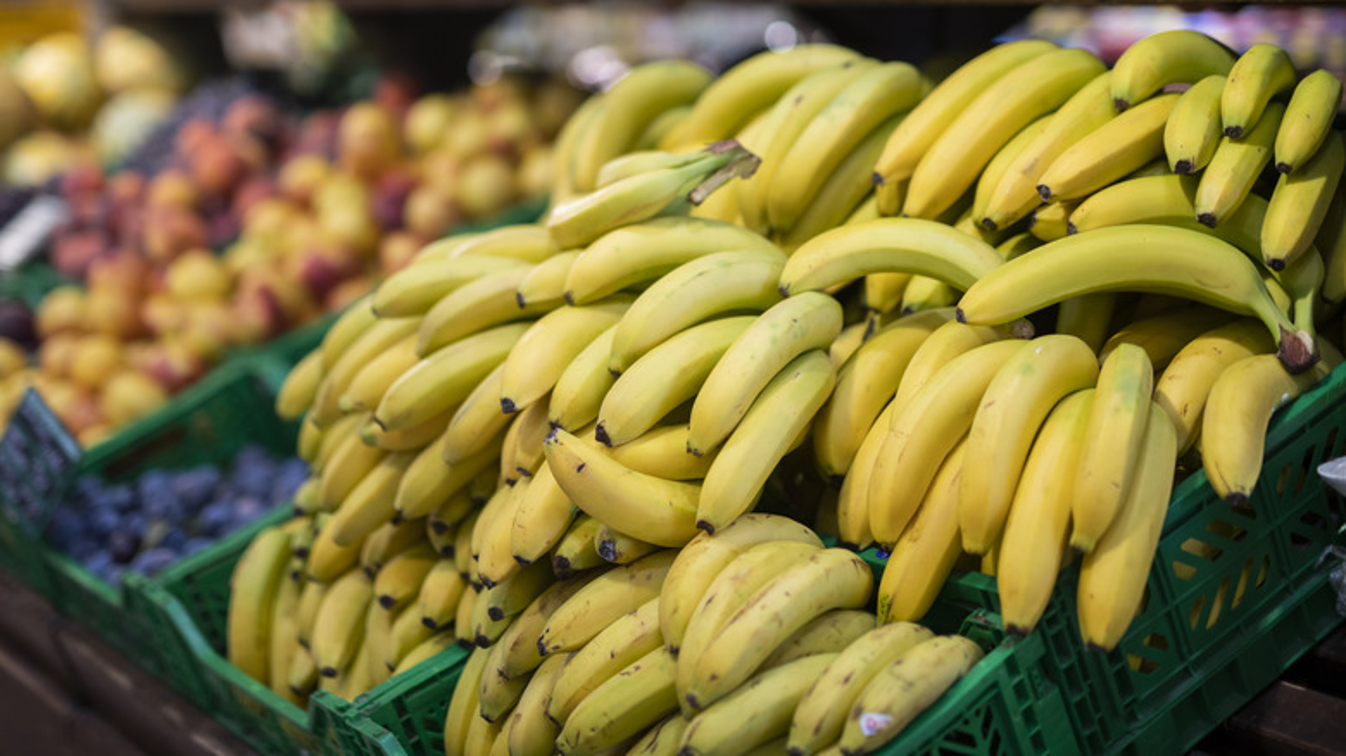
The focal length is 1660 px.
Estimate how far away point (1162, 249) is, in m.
0.902
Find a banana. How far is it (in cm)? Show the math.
Position in the image: (1134, 273)
Opposite edges: (975, 283), (1310, 339)
Size in the image = √((1310 - 975)² + (339 - 283)²) = 340 px
Actual size ≈ 18.5 cm
Distance from the camera = focal length × actual size / size in the image = 1660 × 18.5 / 340 = 90.3 cm
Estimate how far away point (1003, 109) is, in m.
1.025
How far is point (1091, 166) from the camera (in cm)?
95.8
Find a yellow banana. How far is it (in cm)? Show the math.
Position in the image: (1129, 542)
Opposite edges: (1091, 646), (1274, 363)
Size in the image = √((1274 - 1091)² + (646 - 363)²) = 337 px
Actual size ≈ 17.0 cm
Distance from the camera = focal length × actual size / size in the image = 1660 × 17.0 / 337 = 83.7 cm
